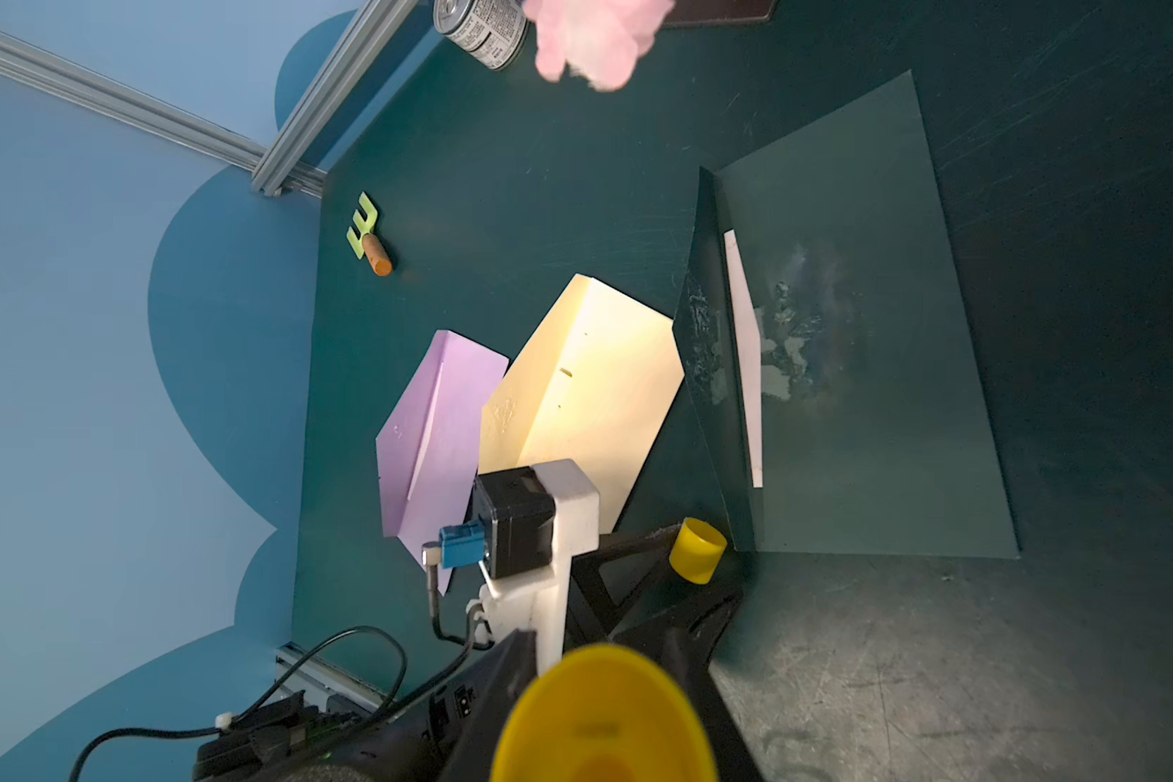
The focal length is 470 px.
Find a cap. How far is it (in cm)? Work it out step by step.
Position in the image: (698, 551)
Endpoints: (684, 578), (709, 525)
Size in pixels = √((709 − 684)² + (578 − 525)²) = 59 px
Physical size ≈ 3.2 cm
Distance from the camera = focal length × physical size ÷ size in pixels = 470 × 3.2 ÷ 59 = 25.5 cm
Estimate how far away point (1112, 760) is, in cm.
17.4
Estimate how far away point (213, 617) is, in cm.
64.4
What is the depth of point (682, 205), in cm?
32.5
